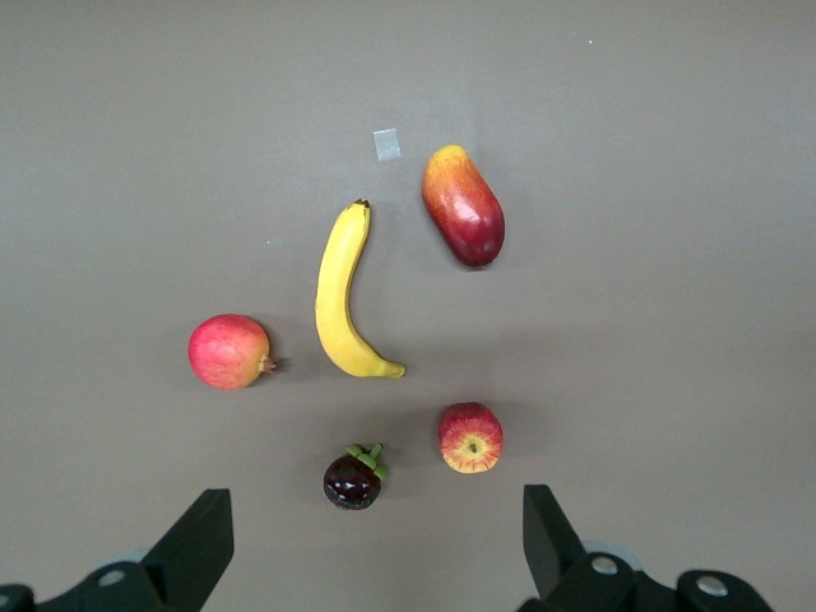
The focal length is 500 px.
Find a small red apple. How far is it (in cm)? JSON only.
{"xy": [472, 436], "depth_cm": 49.0}
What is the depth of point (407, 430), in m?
0.554
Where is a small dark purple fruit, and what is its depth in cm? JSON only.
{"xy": [352, 478], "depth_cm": 51.0}
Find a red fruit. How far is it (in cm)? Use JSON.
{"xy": [227, 349], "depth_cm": 47.9}
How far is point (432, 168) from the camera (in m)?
0.476
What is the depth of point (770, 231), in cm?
51.6
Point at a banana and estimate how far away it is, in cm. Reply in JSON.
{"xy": [347, 349], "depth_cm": 50.5}
